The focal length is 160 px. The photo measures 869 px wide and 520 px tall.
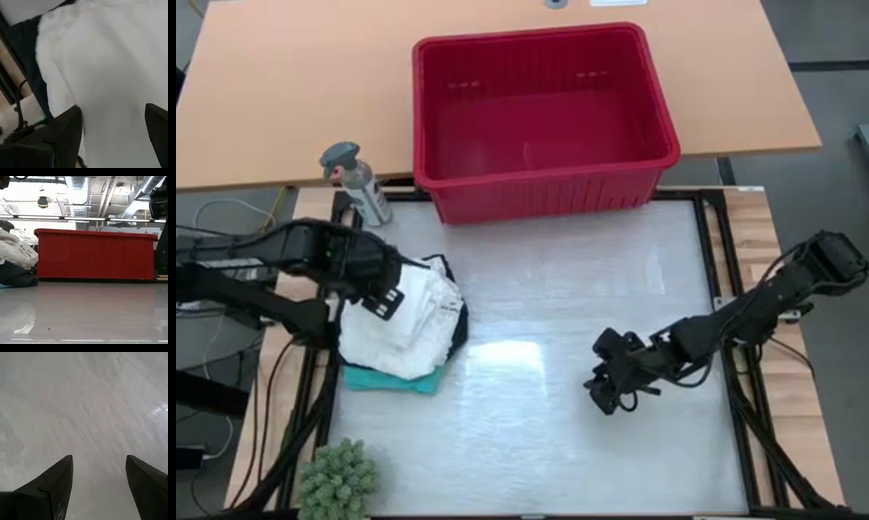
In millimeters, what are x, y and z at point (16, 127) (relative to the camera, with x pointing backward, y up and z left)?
(-350, -90, 139)

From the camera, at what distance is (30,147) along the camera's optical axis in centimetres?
4.4

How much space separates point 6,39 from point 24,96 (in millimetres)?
114

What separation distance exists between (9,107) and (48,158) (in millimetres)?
322

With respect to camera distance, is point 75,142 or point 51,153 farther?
point 75,142

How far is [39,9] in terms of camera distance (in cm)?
30.6

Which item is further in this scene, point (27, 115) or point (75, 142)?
point (27, 115)

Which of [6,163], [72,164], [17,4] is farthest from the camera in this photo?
[17,4]

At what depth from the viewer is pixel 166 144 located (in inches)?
2.98

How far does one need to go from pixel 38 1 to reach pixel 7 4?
5.8 centimetres

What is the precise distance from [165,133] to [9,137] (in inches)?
9.46

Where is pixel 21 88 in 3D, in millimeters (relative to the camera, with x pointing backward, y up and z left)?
(-339, -10, 123)

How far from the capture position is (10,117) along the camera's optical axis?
0.347 meters

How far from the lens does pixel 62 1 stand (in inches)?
11.73

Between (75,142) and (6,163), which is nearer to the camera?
(6,163)

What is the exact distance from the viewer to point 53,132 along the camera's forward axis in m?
0.068

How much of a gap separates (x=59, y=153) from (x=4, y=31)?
31.3 centimetres

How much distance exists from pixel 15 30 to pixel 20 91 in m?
0.139

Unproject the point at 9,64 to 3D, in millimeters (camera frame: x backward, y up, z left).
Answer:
(-335, 38, 144)

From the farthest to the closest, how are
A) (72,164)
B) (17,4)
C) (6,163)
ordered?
(17,4) > (72,164) > (6,163)

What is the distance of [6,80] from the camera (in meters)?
0.339

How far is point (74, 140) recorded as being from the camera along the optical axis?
0.283 feet

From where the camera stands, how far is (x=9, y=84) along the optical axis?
0.340m
